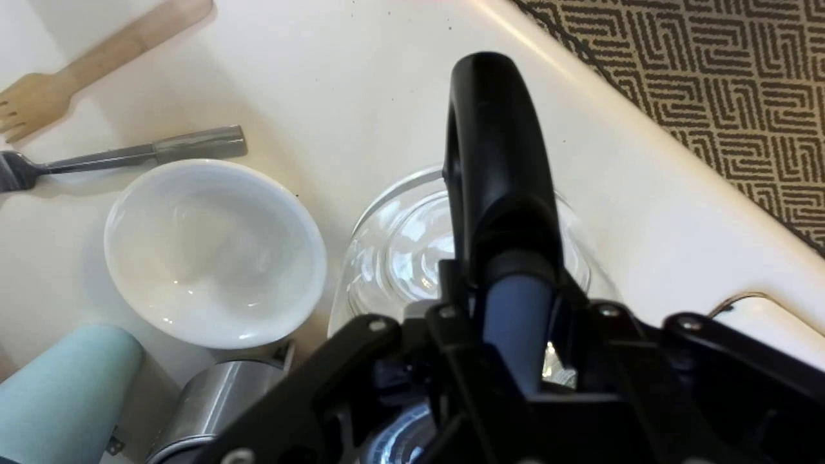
1. The white bowl — how wide is it in reality? Report lengths in centimeters. Leave out the unit.
14.0
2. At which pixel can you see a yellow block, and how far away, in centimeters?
Not in this picture.
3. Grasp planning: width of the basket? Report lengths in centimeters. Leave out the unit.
No basket in this image.
4. Point to the wooden fork.
column 97, row 64
